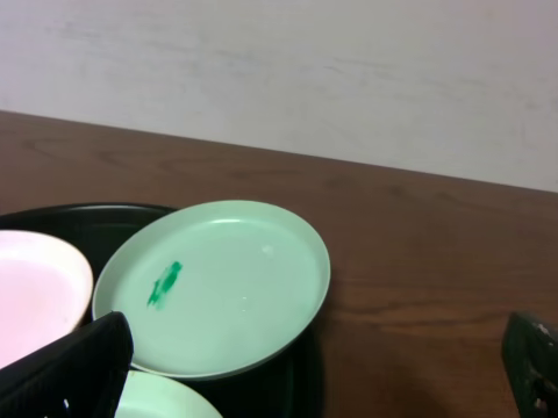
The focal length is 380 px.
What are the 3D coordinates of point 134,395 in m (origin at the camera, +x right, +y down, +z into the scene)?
(-0.087, 0.112, 0.234)

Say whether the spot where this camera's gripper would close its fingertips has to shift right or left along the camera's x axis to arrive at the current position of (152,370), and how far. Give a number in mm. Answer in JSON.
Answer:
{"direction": "left", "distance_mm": 87}

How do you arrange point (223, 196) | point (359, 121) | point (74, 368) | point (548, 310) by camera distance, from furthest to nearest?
point (359, 121), point (223, 196), point (548, 310), point (74, 368)

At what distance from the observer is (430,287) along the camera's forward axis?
1.164 ft

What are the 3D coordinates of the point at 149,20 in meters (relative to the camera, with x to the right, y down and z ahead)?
(-0.183, -0.269, 0.550)

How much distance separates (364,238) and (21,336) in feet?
1.03

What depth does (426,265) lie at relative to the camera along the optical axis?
1.262 feet

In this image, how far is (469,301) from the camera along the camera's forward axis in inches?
13.43

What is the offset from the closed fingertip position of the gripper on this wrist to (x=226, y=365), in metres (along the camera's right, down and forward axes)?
(-0.043, 0.071, 0.163)

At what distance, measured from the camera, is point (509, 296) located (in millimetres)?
349

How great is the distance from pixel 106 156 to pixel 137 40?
178 millimetres

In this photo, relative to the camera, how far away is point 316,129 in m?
0.58

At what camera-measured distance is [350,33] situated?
20.00 inches

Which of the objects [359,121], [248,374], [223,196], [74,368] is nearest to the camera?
[74,368]

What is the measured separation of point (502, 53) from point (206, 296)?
488 millimetres

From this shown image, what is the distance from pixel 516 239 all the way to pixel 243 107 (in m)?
0.42

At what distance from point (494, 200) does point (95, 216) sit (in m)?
0.51

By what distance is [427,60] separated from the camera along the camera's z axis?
505 millimetres

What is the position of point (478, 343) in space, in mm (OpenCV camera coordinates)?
(165, 111, 299)

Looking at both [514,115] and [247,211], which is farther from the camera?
[514,115]

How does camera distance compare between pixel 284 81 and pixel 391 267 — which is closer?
pixel 391 267

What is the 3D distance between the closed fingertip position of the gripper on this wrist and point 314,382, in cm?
18.0

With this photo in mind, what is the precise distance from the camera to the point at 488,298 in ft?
1.13

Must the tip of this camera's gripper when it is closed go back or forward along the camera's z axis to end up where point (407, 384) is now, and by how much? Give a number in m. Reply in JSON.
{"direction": "forward", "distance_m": 0.170}

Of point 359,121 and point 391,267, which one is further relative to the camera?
point 359,121

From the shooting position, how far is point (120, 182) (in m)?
0.49

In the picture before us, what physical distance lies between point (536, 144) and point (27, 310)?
0.64 m
